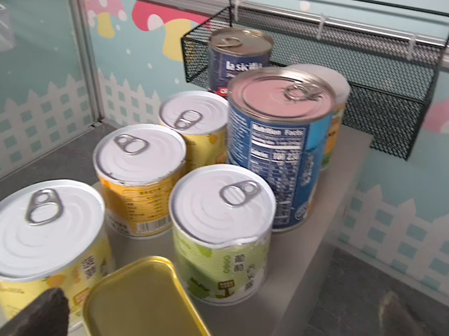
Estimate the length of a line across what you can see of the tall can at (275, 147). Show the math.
Physical size ≈ 7.5 cm
Edge pixels: (228, 136), (322, 158)
Size in pixels = √((322 - 228)² + (158 - 136)²) = 97 px
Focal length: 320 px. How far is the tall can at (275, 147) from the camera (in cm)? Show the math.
Distance = focal length × physical size / size in pixels = 320 × 7.5 / 97 = 24.7 cm
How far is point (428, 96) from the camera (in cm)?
35.7
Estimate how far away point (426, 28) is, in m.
0.48
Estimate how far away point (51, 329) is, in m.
0.09
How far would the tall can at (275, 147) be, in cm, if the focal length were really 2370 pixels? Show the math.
Distance = focal length × physical size / size in pixels = 2370 × 7.5 / 97 = 183.2 cm
